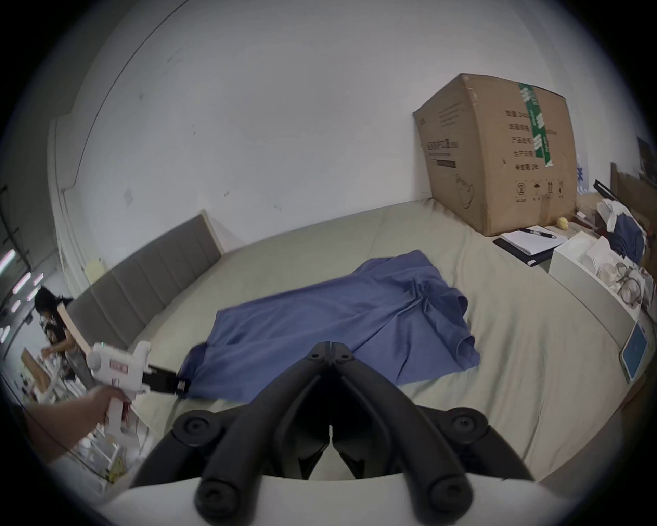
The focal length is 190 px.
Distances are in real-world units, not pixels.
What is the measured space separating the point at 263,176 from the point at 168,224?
111.5cm

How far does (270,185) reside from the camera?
3.672 ft

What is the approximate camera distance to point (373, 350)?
288 millimetres

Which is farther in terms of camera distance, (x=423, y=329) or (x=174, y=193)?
(x=174, y=193)

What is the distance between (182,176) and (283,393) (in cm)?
171.4

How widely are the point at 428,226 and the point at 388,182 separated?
1.613ft

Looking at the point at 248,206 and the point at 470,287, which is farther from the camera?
the point at 248,206

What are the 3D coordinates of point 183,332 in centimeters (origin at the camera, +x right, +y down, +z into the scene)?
(-50.4, 24.0, 53.1)

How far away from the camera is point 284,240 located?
105.4 cm

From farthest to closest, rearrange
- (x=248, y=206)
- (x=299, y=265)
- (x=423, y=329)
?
(x=248, y=206)
(x=299, y=265)
(x=423, y=329)

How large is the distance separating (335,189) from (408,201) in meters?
0.43

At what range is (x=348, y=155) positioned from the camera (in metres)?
0.98

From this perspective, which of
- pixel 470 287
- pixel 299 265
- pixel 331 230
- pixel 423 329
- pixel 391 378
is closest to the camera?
pixel 391 378

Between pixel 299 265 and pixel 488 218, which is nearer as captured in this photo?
pixel 488 218

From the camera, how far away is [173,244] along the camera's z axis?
3.135 ft

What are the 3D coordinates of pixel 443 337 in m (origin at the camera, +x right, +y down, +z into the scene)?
(0.183, 0.118, 0.261)

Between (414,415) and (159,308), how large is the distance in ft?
4.02

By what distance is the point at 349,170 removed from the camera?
3.331ft

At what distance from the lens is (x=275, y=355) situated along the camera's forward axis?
0.34 metres

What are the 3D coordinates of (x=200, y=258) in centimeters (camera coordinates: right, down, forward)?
(-87.4, -3.2, 114.7)

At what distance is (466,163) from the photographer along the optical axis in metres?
0.48

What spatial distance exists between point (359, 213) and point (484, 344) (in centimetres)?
93.7

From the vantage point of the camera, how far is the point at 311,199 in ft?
3.71
